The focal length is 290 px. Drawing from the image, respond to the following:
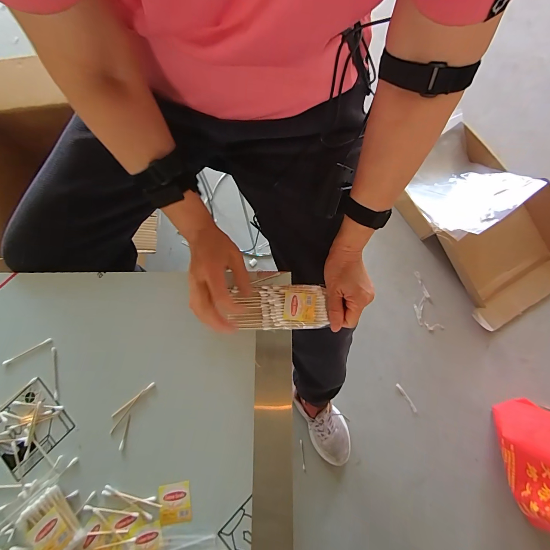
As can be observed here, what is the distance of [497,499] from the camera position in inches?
29.02

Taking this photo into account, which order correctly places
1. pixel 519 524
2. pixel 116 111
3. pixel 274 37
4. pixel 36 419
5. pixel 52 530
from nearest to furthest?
pixel 274 37
pixel 116 111
pixel 52 530
pixel 36 419
pixel 519 524

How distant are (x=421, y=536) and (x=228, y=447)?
2.284 feet

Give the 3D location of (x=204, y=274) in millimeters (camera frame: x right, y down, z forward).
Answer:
(-87, 0, 358)

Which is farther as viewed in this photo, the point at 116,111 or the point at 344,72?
the point at 344,72

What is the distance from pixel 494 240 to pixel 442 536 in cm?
80.5

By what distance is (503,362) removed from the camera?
2.732 feet

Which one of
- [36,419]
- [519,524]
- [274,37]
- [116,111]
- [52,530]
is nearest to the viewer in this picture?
[274,37]

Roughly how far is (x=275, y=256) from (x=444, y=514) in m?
0.799

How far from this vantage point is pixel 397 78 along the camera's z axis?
28.5 centimetres

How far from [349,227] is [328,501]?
2.457 ft

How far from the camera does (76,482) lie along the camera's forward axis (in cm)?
37.5

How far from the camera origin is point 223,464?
0.380 meters

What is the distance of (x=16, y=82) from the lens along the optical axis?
729 millimetres

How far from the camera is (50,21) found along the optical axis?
234mm

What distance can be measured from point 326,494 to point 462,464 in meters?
0.368

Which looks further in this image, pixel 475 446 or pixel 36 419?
pixel 475 446

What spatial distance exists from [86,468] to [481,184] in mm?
1150

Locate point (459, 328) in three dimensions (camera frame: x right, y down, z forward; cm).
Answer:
(53.4, 15.7, 84.4)

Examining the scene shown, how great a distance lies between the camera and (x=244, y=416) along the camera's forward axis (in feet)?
1.289

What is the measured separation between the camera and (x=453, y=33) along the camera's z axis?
0.760ft

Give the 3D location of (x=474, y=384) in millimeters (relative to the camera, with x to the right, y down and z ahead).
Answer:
(558, 305, 814)
